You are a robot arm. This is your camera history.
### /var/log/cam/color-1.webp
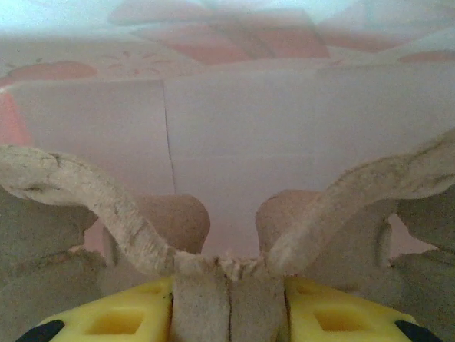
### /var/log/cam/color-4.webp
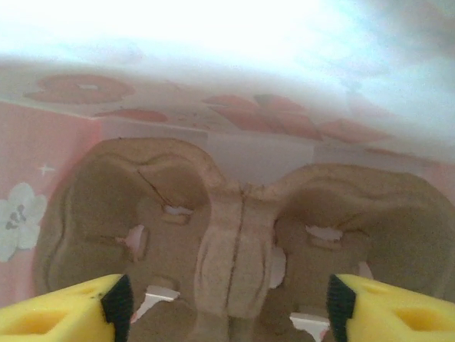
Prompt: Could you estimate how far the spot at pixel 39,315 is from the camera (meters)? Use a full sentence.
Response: Along the camera's viewing axis, the spot at pixel 39,315 is 0.071 m out.

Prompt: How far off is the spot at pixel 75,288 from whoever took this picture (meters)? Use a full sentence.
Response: By my estimate, the spot at pixel 75,288 is 0.080 m from the camera.

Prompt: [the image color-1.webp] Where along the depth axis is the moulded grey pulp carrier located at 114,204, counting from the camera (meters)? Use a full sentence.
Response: The moulded grey pulp carrier located at 114,204 is at a depth of 0.070 m.

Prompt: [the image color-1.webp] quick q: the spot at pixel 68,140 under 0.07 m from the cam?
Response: No.

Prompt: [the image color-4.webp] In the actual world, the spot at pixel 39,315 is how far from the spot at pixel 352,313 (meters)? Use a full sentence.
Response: The distance from the spot at pixel 39,315 to the spot at pixel 352,313 is 0.079 m.

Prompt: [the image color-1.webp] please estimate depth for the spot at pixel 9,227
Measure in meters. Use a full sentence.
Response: From the lens, the spot at pixel 9,227 is about 0.100 m away.

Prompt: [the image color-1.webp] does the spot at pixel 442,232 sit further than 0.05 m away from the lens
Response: Yes.

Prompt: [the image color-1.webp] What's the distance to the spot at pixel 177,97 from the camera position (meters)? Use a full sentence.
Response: The estimated depth of the spot at pixel 177,97 from the camera is 0.132 m.

